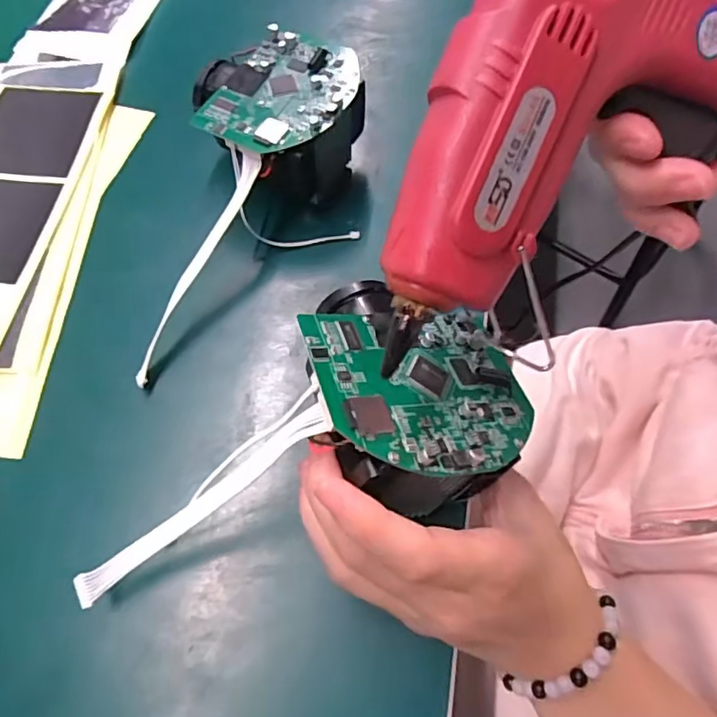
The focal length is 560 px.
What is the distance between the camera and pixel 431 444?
0.676 feet

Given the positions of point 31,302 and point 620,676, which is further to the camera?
point 31,302

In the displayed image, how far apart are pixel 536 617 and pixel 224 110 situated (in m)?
0.271

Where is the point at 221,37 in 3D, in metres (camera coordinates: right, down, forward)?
(-0.111, -0.259, 0.414)

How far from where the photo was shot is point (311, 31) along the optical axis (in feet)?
1.363

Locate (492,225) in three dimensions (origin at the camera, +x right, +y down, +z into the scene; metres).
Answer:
(0.036, -0.038, 0.157)

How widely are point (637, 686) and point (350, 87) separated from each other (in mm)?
293

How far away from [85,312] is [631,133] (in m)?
0.281

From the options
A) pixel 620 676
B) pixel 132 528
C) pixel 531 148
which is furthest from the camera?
pixel 132 528

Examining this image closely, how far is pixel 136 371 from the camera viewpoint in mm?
301

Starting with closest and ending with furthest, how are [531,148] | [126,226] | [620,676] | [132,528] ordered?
1. [531,148]
2. [620,676]
3. [132,528]
4. [126,226]

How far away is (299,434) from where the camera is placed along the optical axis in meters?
0.205

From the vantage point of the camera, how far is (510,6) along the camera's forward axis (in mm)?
146

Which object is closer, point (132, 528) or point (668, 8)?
point (668, 8)

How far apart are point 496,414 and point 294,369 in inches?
4.47

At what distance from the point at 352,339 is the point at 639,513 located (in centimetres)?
21.1

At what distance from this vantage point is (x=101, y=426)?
289mm

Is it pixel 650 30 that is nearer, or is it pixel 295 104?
pixel 650 30

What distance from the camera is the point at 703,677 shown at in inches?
11.97

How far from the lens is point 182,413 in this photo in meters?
0.293

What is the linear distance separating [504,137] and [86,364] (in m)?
0.250

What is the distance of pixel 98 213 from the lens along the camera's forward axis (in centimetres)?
33.9

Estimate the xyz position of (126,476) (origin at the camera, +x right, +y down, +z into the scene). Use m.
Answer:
(-0.117, 0.058, 0.280)
